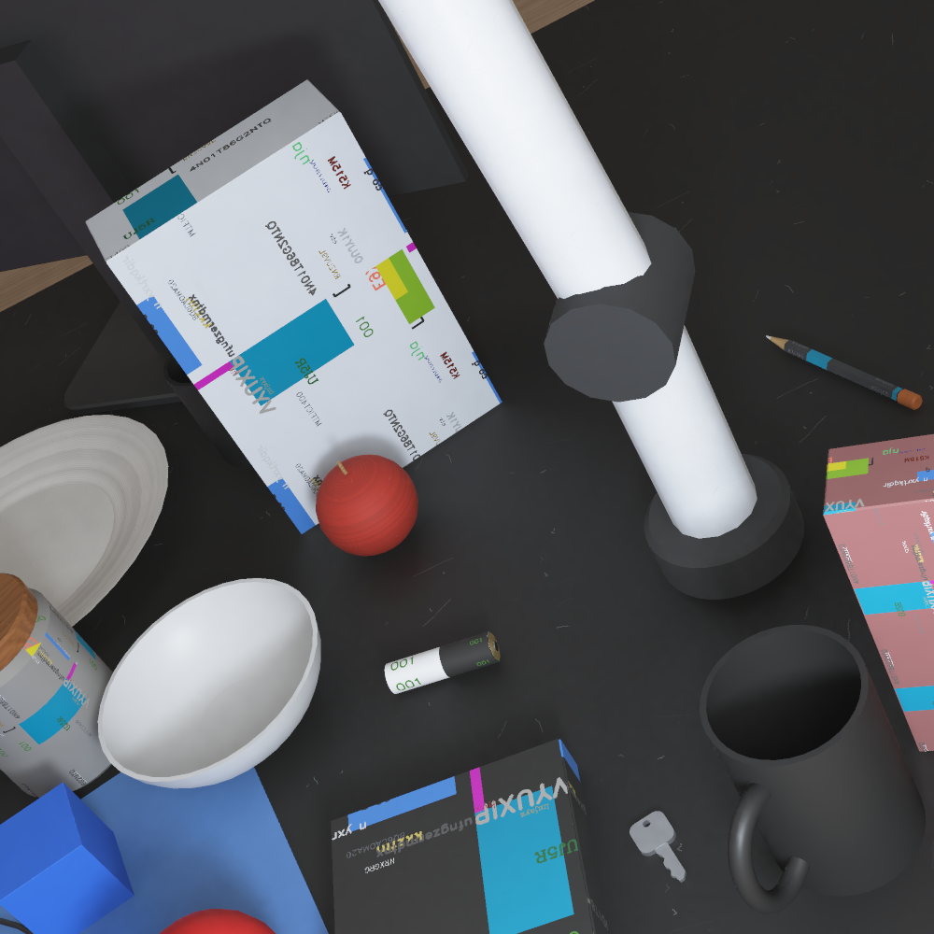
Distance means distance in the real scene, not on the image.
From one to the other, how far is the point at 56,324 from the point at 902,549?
0.95 meters

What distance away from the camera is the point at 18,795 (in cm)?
100.9

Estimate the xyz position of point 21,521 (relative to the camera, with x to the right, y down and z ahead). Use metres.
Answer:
(-0.337, 0.041, 1.219)

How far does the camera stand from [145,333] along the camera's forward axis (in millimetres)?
1284

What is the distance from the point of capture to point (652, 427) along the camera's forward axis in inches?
32.04

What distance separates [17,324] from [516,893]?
0.88m

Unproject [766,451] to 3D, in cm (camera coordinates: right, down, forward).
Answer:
(17.6, -0.9, 94.5)

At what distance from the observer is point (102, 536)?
1161 mm

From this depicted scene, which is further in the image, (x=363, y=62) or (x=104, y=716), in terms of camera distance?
(x=363, y=62)

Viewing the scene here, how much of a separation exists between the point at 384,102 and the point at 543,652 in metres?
0.40

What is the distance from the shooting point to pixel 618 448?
3.282ft

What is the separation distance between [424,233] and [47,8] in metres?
0.33

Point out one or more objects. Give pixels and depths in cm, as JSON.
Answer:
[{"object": "pencil", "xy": [850, 373], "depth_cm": 94.9}, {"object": "bowl", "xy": [212, 686], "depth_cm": 99.5}]

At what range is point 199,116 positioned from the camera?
1.13m

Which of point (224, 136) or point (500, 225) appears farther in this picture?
point (500, 225)

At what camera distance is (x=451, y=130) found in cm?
137.3

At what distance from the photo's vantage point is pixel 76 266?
113.85 inches

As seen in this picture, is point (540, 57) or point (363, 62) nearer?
point (540, 57)
